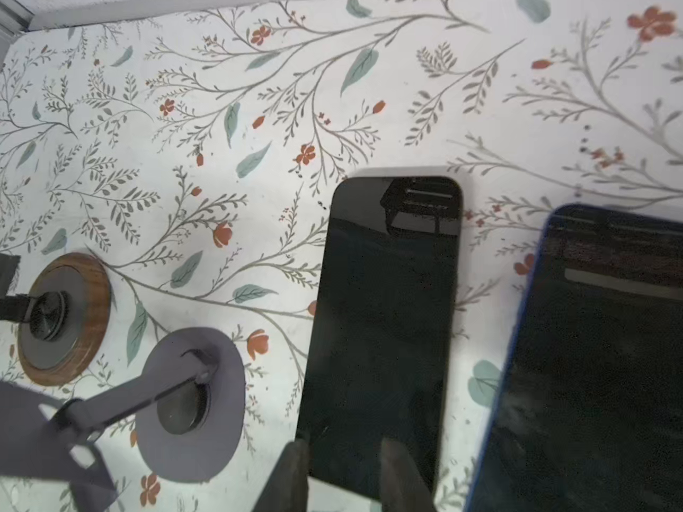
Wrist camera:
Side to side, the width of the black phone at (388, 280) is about 2.8 inches.
